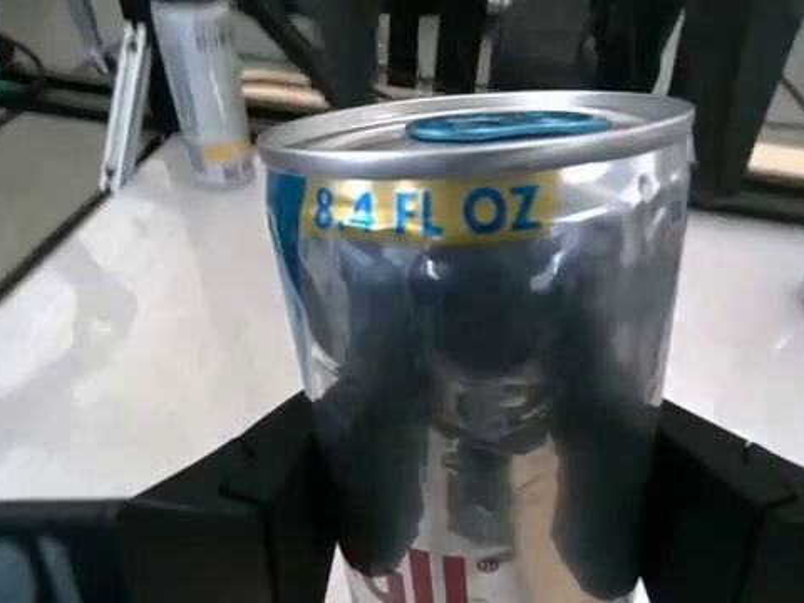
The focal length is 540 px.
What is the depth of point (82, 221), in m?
0.47
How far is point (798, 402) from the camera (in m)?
0.38
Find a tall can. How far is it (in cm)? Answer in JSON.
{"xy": [479, 210], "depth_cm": 5.8}
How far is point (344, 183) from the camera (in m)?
0.06
